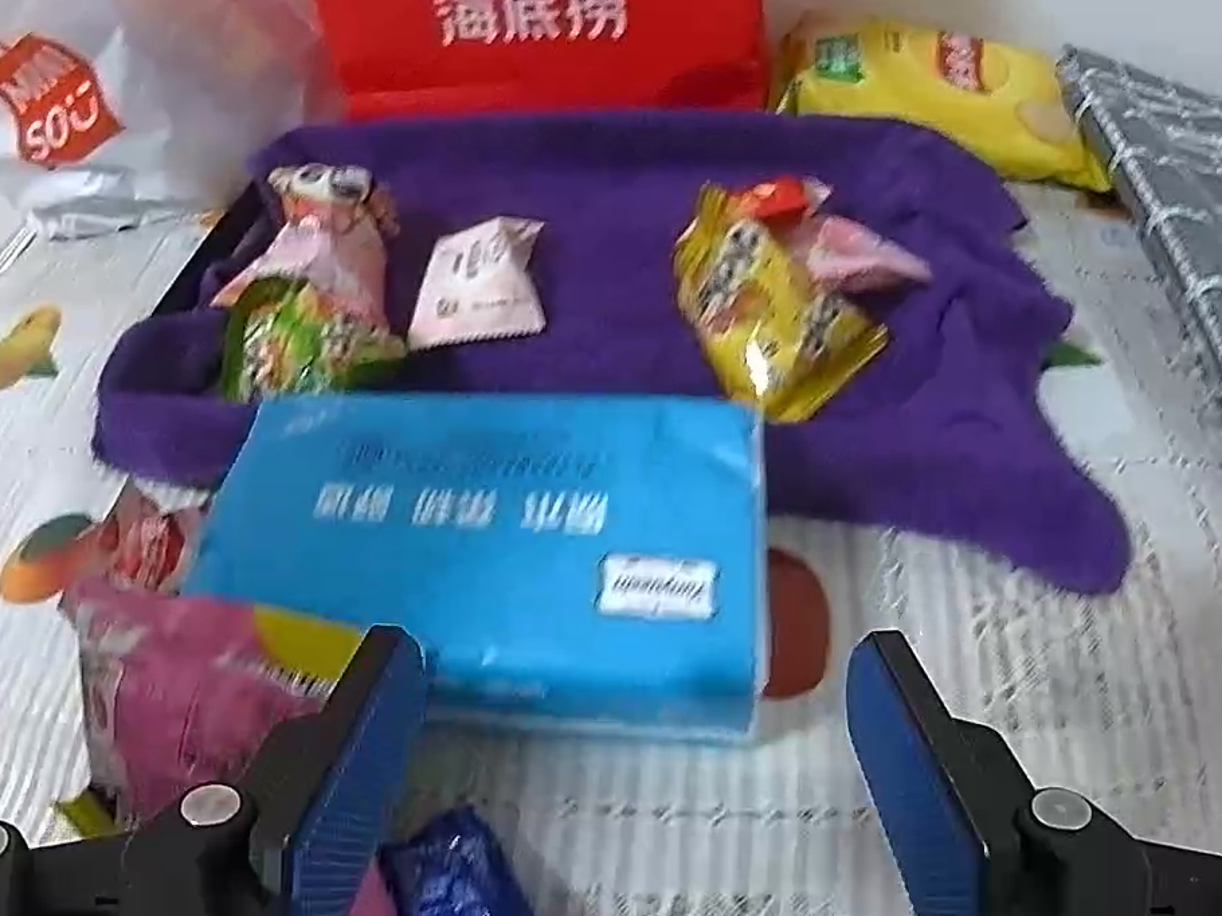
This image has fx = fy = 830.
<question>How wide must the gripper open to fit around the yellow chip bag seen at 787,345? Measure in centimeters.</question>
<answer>About 4.7 centimeters.</answer>
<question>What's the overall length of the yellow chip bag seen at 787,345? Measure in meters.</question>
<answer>0.084 meters.</answer>
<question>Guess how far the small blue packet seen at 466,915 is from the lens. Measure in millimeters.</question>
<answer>Looks like 174 millimeters.</answer>
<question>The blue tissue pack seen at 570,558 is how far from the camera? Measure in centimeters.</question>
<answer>Approximately 19.6 centimeters.</answer>
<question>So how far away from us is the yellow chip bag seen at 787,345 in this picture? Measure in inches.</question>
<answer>11.1 inches from the camera.</answer>
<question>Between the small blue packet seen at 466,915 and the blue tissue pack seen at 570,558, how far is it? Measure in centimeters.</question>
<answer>9.4 centimeters</answer>
